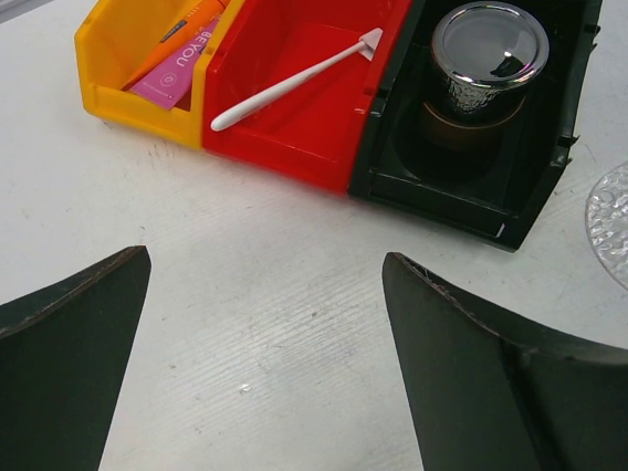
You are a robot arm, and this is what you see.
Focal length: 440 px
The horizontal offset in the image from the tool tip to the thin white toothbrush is 0.5 cm right.
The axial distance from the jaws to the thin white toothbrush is 20.8 cm.
